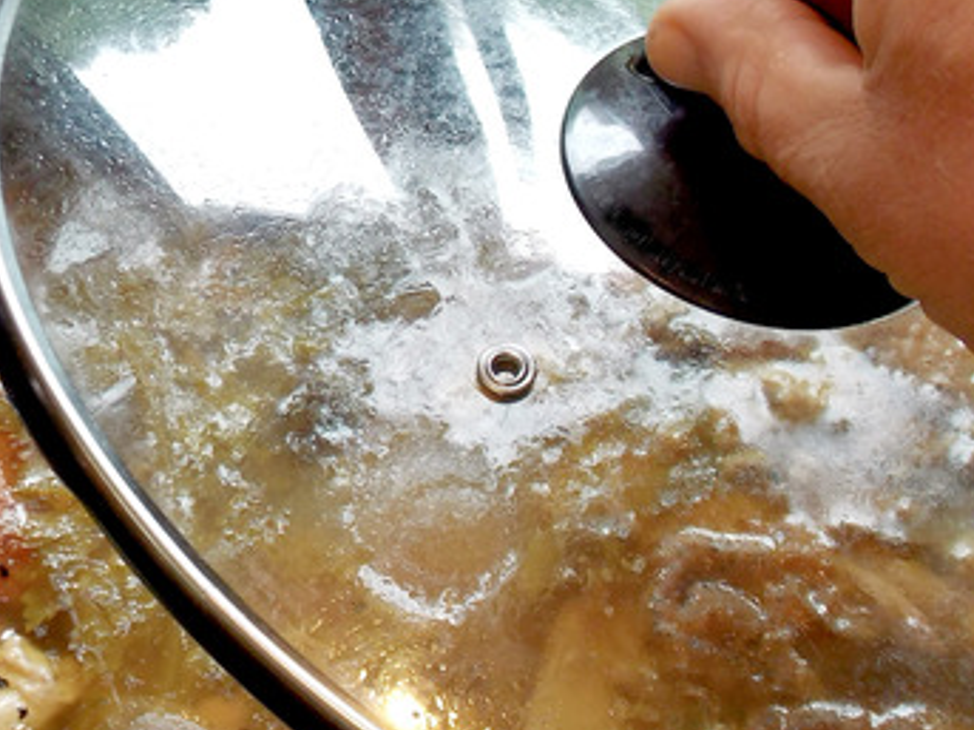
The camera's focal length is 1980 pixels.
**Question:** What's the distance to the meat chunk near (1, 688) from the camera position?
**Answer:** 382 mm

**Question:** I'd like the distance from the camera to the lid knob near (705, 205).
**Answer:** 328 mm

**Question:** Let me know the length of the lid knob near (705, 205).
**Answer:** 60 mm

**Question:** I need the actual distance from the lid knob near (705, 205) to the meat chunk near (1, 688), not the on-screen one.
**Answer:** 166 mm

